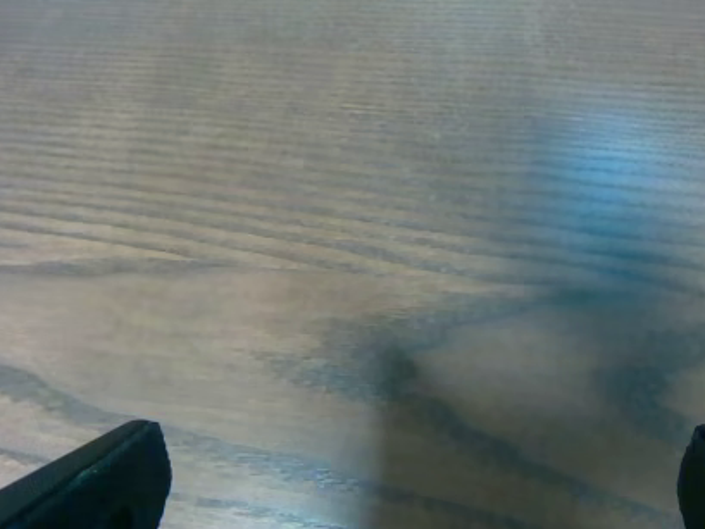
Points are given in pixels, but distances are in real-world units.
I want to know how far pixel (x=202, y=436) is from pixel (x=530, y=81). No need to be exact. Answer in a sentence. -> Pixel (x=530, y=81) lies at a distance from pixel (x=202, y=436) of about 20 cm.
dist pixel (x=285, y=267) to pixel (x=204, y=300)? No need to be exact. Answer in a sentence. -> A string stretched from pixel (x=285, y=267) to pixel (x=204, y=300) would measure 3 cm.
camera to pixel (x=300, y=283) distance pls
No need to be exact. Answer in a sentence. -> Pixel (x=300, y=283) lies at roughly 22 cm from the camera.
Pixel (x=530, y=81) — depth? No need to be exact. Answer in a sentence. -> Pixel (x=530, y=81) sits 24 cm from the camera.
How far does the camera sit from pixel (x=68, y=162)? No need to be exact. Answer in a sentence. -> The range from the camera to pixel (x=68, y=162) is 27 cm.
